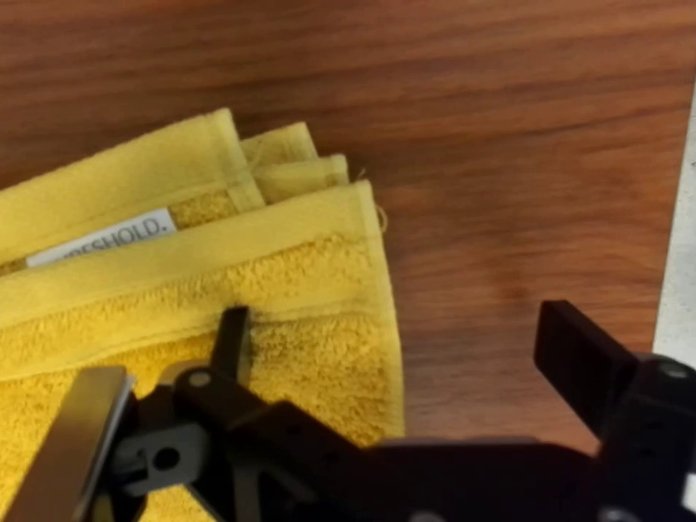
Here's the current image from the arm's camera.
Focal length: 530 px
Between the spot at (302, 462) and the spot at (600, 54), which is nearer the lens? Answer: the spot at (302, 462)
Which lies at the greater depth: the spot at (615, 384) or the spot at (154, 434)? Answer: the spot at (615, 384)
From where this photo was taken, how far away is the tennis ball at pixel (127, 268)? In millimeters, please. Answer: There isn't a tennis ball in this view.
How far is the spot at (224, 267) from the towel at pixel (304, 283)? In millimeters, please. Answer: 24 mm
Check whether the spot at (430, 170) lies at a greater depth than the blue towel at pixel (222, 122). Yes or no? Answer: There isn't a blue towel in this view.
